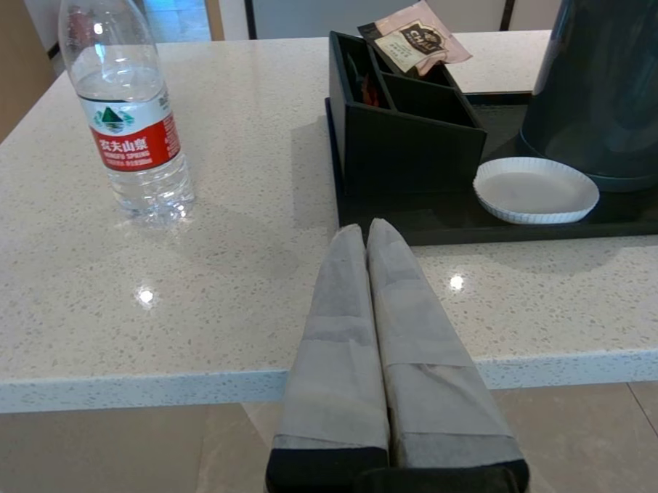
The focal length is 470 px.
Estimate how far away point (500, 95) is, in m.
0.541
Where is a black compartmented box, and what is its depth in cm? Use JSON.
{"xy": [412, 144], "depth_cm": 37.4}
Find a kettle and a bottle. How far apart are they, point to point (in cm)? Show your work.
Kettle: at (638, 55), depth ≈ 34.9 cm
Bottle: at (106, 42), depth ≈ 27.4 cm
Offset in the image plane ≈ 36.2 cm
Depth offset = 34.9 − 27.4 = 7.5 cm
Straight-line distance = √(offset in the image plane² + depth offset²) = √(36.2² + 7.5²) = 37.0 cm
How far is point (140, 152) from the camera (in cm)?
31.5
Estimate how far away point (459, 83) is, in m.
0.606
